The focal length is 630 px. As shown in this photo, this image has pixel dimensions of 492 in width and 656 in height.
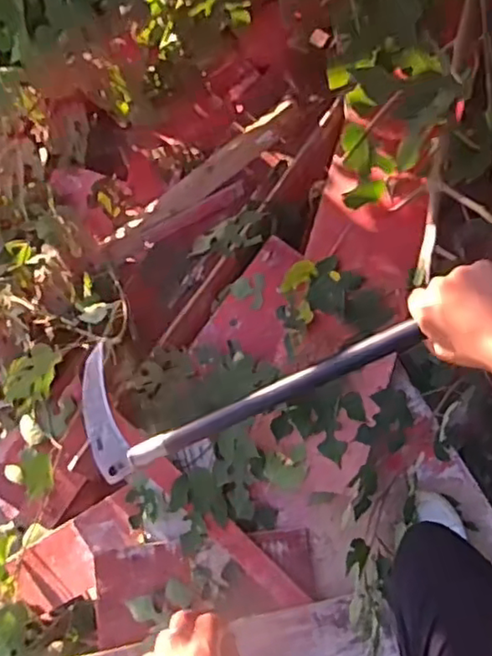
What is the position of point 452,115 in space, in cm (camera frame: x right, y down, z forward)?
(26.6, -27.1, 81.5)

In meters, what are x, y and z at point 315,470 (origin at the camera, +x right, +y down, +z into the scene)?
(0.146, 0.301, 1.296)

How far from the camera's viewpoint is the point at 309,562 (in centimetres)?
134.8

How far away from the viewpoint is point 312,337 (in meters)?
1.384

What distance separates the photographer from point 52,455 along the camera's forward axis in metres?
1.468

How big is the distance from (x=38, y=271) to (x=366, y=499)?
0.943 m

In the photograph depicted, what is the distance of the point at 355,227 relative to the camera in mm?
1407

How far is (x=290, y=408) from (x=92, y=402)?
2.185 ft

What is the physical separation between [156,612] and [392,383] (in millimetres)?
714

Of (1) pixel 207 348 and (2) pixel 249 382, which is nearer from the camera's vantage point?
(2) pixel 249 382

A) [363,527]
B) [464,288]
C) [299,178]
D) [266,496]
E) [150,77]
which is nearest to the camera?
[464,288]

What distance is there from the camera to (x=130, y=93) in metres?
1.806

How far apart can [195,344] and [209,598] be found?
574 mm

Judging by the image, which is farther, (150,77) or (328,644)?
(150,77)

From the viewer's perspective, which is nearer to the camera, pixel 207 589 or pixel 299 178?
pixel 207 589

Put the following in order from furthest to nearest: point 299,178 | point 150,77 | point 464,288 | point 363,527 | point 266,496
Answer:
point 150,77 > point 299,178 > point 266,496 > point 363,527 > point 464,288

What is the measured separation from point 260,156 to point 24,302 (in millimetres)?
689

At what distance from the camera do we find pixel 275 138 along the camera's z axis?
158.5 cm

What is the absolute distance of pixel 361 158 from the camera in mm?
926

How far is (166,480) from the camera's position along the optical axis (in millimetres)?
1348

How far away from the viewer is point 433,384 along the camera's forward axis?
1.328m

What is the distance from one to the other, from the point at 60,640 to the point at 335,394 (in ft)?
2.916

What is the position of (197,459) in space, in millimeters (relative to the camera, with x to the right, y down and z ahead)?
(-109, 298, 1404)
